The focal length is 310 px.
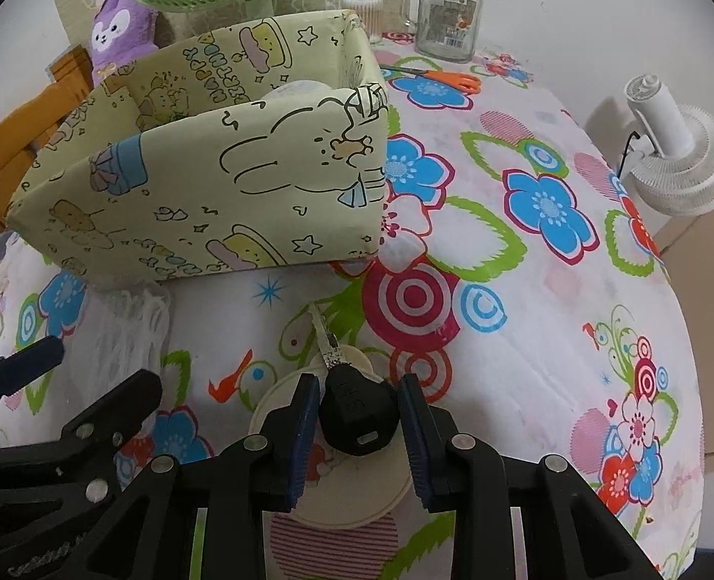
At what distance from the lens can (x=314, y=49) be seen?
16.9 centimetres

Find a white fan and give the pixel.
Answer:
(678, 156)

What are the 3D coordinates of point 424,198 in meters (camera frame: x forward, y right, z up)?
(0.187, 0.042, 0.058)

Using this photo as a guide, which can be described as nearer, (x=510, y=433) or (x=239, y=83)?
(x=510, y=433)

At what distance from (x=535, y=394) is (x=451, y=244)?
94 millimetres

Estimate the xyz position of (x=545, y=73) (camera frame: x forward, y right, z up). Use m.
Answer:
(0.407, 0.359, 0.424)

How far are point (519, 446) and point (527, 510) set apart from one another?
0.231 feet

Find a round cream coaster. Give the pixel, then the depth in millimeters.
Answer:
(340, 478), 110 millimeters

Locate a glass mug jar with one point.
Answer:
[448,10]

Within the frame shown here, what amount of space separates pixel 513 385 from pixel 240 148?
15.4cm

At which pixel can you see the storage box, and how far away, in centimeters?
(219, 181), 10.0 centimeters

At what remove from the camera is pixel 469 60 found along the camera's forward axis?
30.3 cm

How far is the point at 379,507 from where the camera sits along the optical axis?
10.4cm

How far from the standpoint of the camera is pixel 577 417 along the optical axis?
123mm

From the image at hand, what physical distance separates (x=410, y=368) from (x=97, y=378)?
0.17 m

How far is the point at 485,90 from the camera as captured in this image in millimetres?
266

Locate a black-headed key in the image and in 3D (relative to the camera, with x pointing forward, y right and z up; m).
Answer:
(354, 404), at (0.115, -0.001, -0.044)

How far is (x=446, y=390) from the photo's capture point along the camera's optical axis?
13.5 centimetres

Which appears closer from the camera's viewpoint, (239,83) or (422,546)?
(422,546)

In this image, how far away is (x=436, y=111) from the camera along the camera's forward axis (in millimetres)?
237

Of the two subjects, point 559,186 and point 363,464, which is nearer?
point 363,464

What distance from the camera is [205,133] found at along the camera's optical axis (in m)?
0.08
